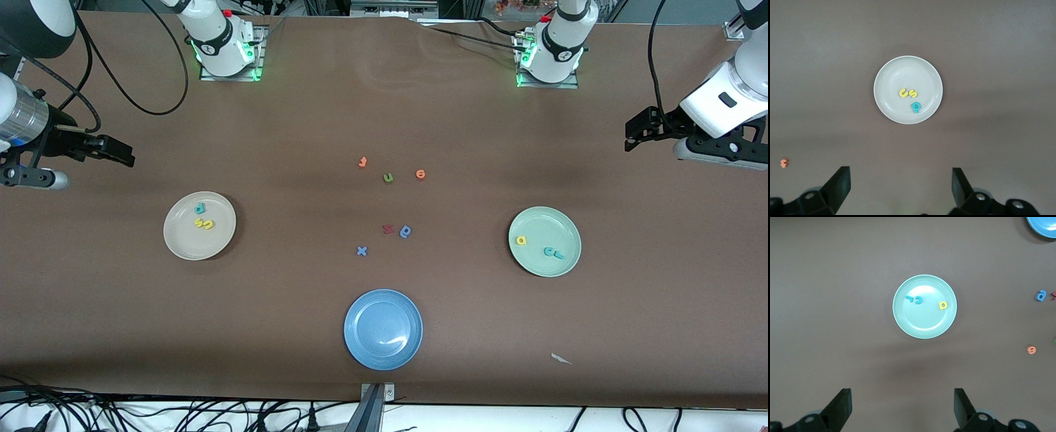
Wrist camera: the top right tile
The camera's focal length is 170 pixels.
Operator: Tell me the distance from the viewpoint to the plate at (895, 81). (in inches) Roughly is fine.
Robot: 20in
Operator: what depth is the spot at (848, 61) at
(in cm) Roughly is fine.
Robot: 50cm
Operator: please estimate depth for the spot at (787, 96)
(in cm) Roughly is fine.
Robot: 52cm
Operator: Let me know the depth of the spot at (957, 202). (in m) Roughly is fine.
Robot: 0.13m
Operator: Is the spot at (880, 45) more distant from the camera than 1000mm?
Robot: nope
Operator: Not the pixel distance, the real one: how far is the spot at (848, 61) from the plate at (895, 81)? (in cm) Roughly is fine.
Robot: 15cm
